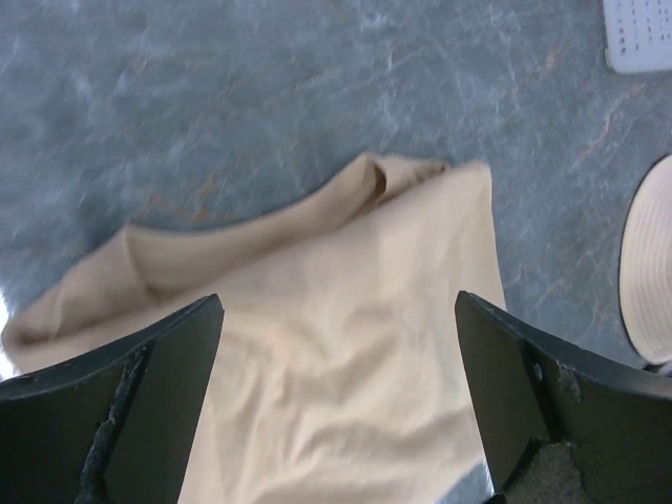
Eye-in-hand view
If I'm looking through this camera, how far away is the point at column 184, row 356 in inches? Around 4.5 inches
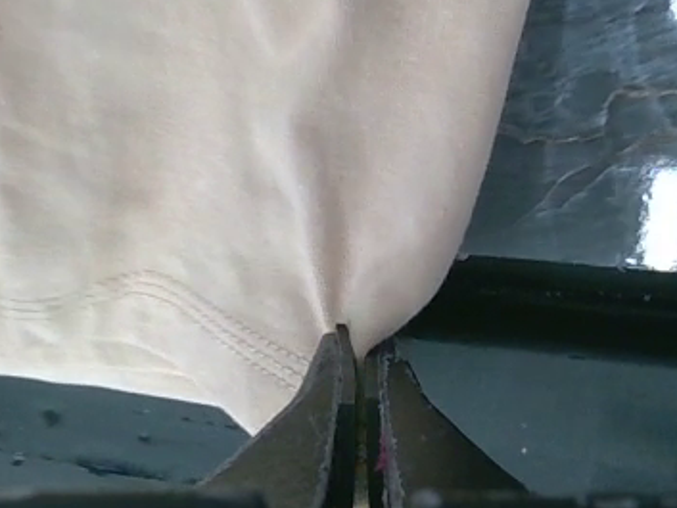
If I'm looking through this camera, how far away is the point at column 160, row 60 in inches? Around 6.5 inches
